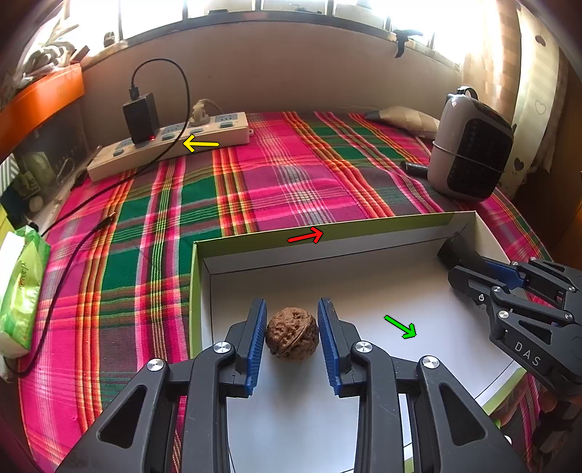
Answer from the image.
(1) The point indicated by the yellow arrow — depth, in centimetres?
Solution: 24.9
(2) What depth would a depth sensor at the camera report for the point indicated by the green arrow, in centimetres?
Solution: 12.5
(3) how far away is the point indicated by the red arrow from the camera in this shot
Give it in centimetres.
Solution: 14.0
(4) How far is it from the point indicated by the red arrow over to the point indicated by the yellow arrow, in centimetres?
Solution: 22.9
